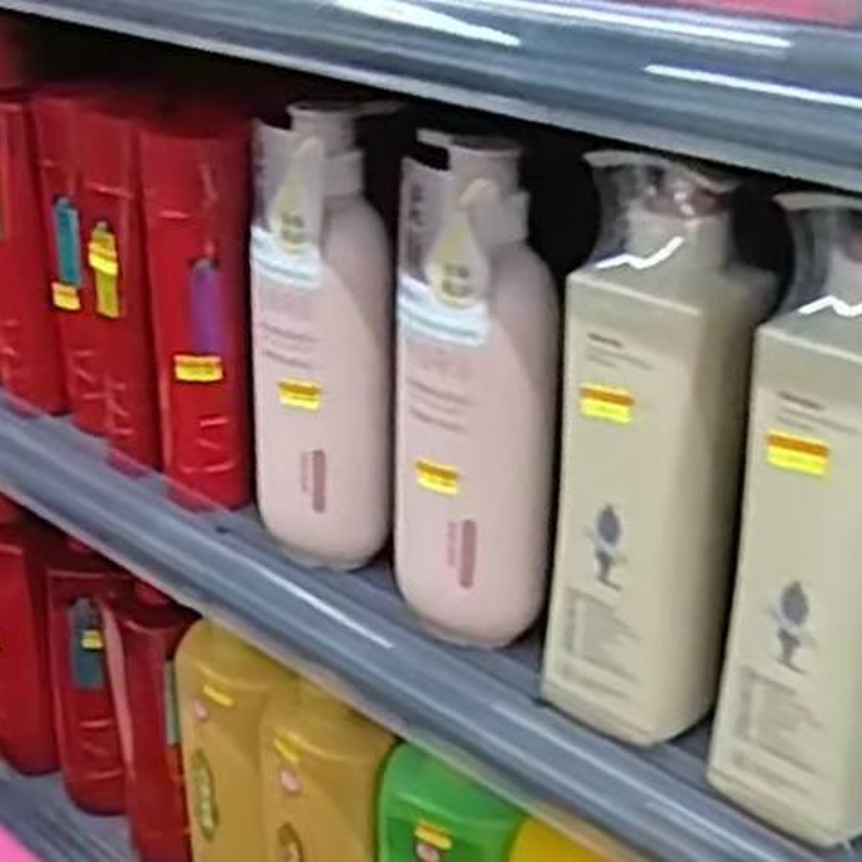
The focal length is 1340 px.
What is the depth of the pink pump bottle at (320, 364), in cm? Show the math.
Endpoints: (320, 102), (320, 561)
Physical span ≈ 21.2 cm
Apparent span = 561 - 102 = 459 px
Distance from the camera = focal length * physical span / apparent span = 1340 * 21.2 / 459 = 61.9 cm
